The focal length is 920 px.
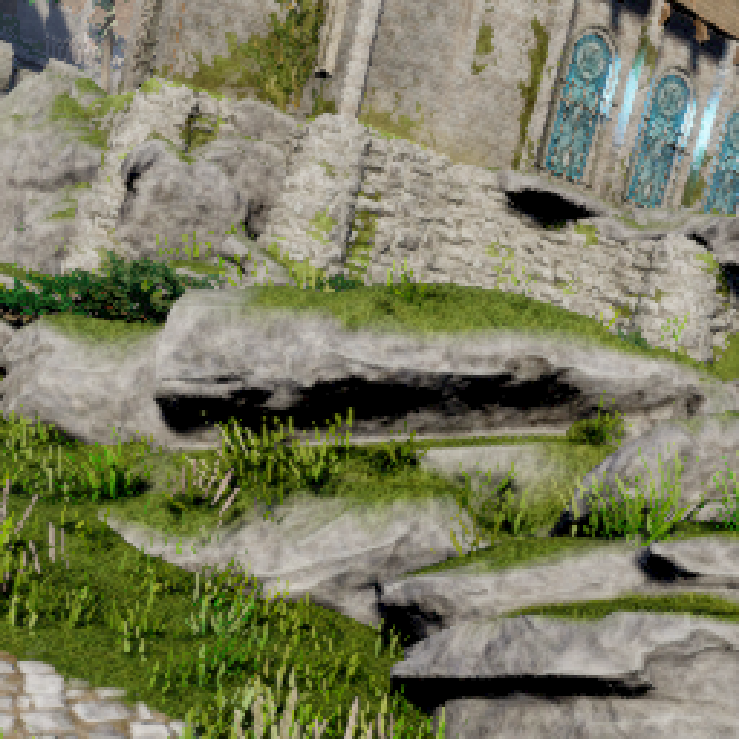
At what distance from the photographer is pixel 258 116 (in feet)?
77.0

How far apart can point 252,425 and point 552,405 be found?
3914mm

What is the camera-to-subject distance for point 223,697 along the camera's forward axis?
23.3 ft

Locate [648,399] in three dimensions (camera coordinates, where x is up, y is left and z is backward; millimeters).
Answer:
(-409, -3605, -11506)

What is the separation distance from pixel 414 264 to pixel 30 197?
10.8m

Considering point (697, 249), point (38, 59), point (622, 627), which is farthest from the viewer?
point (38, 59)

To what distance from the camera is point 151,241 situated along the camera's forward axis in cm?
2153

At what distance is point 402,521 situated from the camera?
992 cm

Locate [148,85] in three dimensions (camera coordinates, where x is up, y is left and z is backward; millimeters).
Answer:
(6394, 4885, -22601)

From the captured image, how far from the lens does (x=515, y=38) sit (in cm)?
2344

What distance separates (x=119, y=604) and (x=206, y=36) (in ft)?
57.3

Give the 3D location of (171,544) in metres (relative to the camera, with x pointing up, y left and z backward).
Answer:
(-1.97, 2.12, -10.39)

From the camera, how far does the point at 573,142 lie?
24.3m

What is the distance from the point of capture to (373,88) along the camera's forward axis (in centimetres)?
2209

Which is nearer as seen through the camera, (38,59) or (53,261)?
(53,261)

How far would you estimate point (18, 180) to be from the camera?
26134mm

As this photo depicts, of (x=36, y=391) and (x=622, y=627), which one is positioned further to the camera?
(x=36, y=391)

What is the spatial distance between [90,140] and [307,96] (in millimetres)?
6296

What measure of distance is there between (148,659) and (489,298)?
635 cm

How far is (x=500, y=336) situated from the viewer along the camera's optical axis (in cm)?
1152

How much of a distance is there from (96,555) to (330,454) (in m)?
3.01

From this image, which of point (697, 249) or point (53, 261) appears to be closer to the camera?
point (697, 249)

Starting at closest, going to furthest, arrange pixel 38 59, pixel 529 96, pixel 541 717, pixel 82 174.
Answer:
1. pixel 541 717
2. pixel 529 96
3. pixel 82 174
4. pixel 38 59
